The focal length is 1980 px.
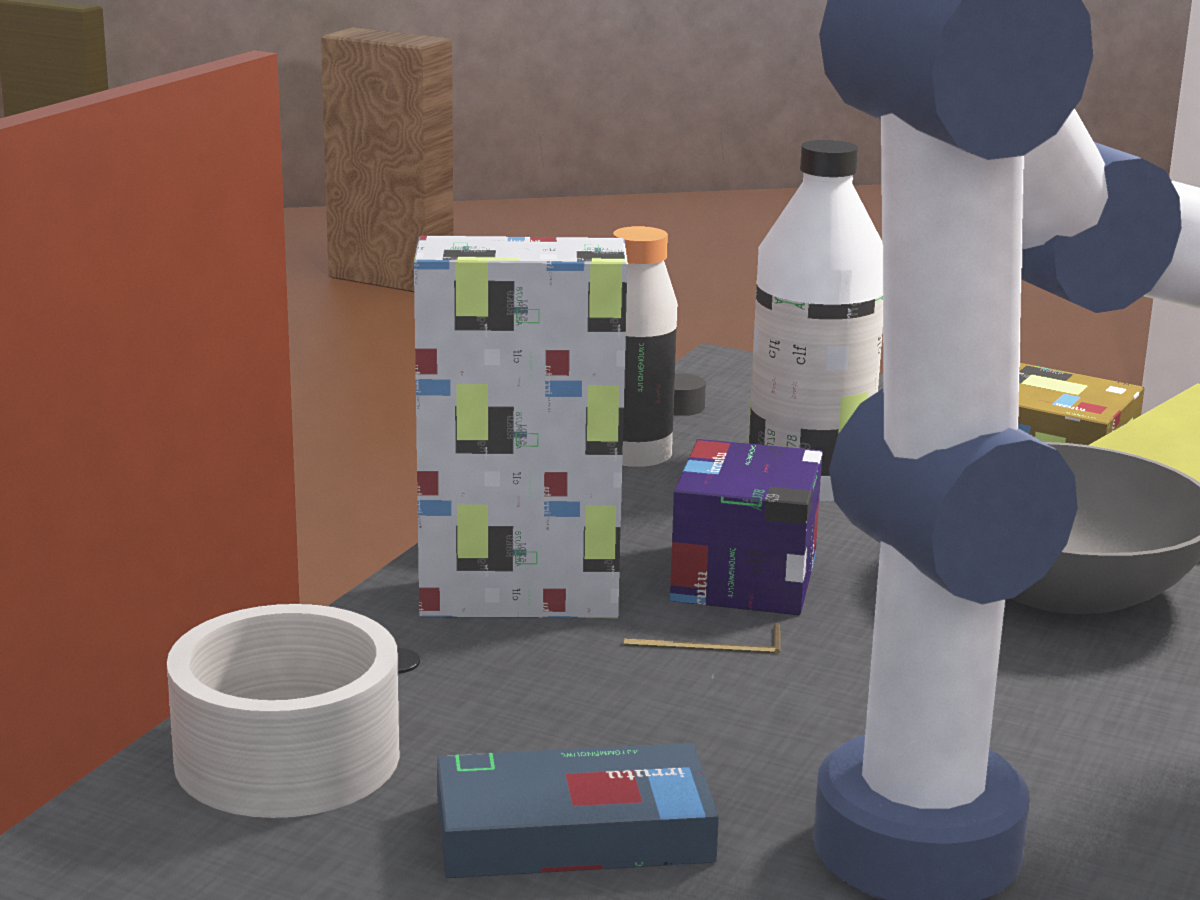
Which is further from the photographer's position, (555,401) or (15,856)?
(555,401)

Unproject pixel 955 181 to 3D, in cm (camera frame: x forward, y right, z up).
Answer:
(64.2, 11.5, 8.7)

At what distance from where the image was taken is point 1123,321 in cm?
340.5

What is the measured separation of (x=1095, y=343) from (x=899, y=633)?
2.68 meters

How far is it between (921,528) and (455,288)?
0.29 meters

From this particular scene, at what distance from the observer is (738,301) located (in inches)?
136.48

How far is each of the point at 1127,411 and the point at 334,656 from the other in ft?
1.79

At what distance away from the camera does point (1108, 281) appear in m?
0.77

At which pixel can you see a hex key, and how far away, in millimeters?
(711, 645), 923 millimeters

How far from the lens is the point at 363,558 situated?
2.46 m

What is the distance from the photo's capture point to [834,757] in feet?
2.52

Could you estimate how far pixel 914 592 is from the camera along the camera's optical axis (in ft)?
2.32

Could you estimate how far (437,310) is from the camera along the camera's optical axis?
892 millimetres

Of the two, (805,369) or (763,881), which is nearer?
(763,881)

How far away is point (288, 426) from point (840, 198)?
61.7cm

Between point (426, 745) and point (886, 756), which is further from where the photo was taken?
point (426, 745)

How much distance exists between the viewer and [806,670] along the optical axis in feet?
2.98

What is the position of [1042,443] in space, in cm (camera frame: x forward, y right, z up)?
(68.3, 15.2, 0.2)
